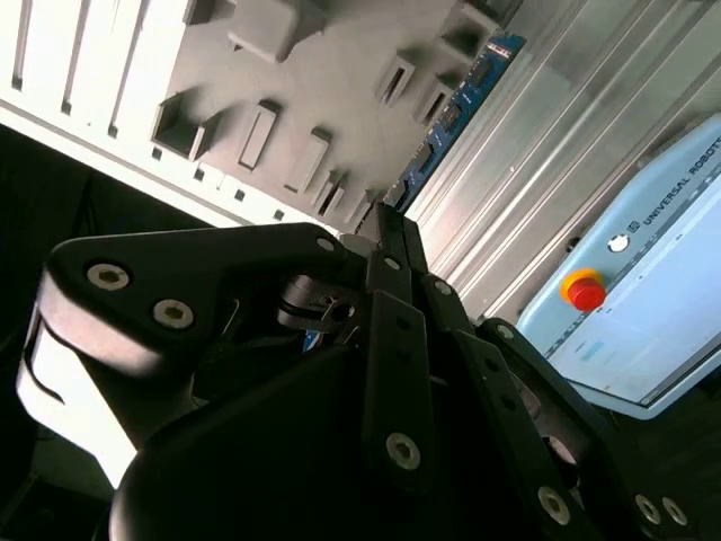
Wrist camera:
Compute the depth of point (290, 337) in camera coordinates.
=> It's about 113 mm away.
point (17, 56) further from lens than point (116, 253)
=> Yes.
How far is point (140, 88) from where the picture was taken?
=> Roughly 365 mm.
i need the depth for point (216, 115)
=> The camera is 364 mm from point (216, 115).
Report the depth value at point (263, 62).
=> Looks like 343 mm.
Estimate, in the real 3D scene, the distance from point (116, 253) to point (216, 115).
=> approx 318 mm
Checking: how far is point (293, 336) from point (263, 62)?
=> 295 mm or so.
